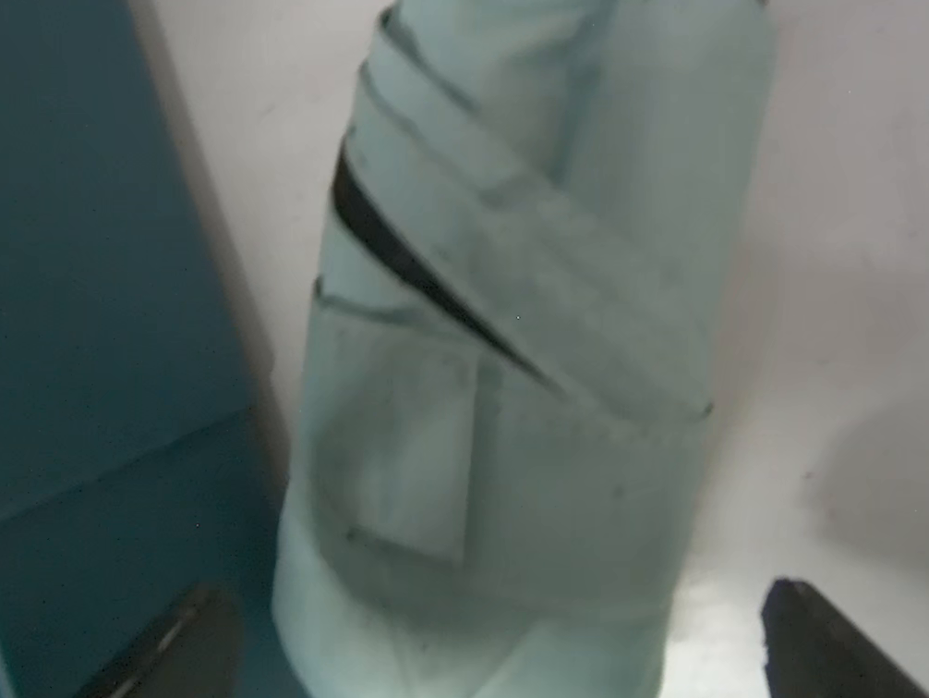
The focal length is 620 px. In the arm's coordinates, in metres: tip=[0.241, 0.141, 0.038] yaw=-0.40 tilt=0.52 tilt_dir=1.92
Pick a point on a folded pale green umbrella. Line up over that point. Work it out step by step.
Folded pale green umbrella: at (536, 287)
Spot straight below the gripper: (490, 616)
Offset right in the picture ≈ 0.007 m
Offset up in the picture ≈ 0.048 m
Picture right, in the arm's axes = (cos(yaw), sin(yaw)) = (cos(-0.40), sin(-0.40)) = (0.921, -0.389)
Picture up, in the arm's axes = (-sin(yaw), cos(yaw)) = (0.389, 0.921)
Move = offset right × picture right + offset up × picture up = 0.007 × (0.921, -0.389) + 0.048 × (0.389, 0.921) = (0.025, 0.041) m
New position = tip + move = (0.241, 0.141) + (0.025, 0.041) = (0.266, 0.182) m
Distance to move = √(0.025² + 0.041²) = 0.048 m
Lined up to begin with (within 0.02 m)? 0.048 ≥ 0.02, so no
